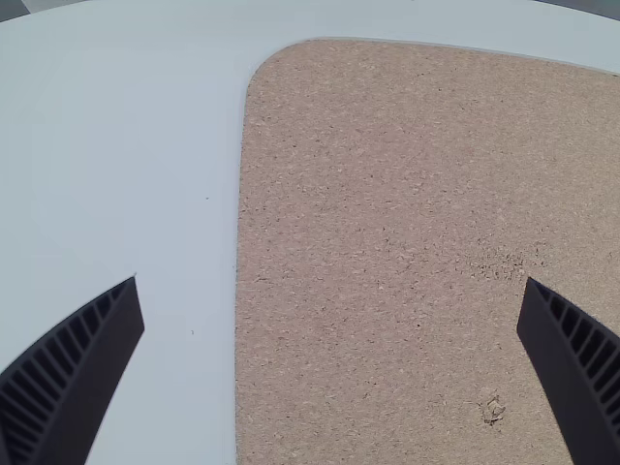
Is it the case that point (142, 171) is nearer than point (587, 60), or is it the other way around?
point (142, 171)

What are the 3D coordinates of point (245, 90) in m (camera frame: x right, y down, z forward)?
(-0.044, -0.076, 0.257)

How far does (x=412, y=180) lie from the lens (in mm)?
252

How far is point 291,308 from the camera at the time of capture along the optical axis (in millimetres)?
239

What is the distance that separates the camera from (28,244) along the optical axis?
23.7cm

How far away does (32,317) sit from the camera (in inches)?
9.10

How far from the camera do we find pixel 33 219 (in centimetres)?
24.0

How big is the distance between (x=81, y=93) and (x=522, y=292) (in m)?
0.253

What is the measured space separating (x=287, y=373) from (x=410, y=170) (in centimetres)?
11.1

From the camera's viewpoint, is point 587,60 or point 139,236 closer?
point 139,236

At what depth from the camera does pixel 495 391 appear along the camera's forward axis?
23.5 cm

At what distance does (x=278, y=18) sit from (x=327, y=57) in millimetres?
38

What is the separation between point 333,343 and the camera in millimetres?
237

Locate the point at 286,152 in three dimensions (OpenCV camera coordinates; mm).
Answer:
(-23, -42, 251)

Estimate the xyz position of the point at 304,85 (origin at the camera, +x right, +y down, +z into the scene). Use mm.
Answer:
(-15, -78, 258)

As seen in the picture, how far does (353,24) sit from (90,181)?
161 millimetres

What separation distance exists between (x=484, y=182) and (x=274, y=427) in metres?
0.154

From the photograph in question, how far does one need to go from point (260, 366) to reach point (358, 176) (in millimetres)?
99

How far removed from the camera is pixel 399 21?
27.0cm

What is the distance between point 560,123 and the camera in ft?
0.860
